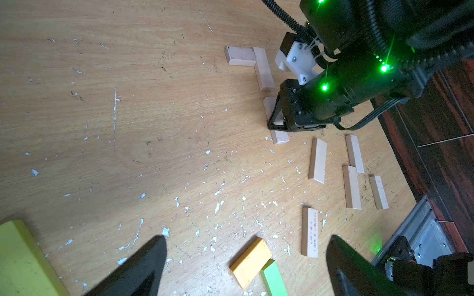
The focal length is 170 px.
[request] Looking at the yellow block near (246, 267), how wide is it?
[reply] Approx. 3.3cm.
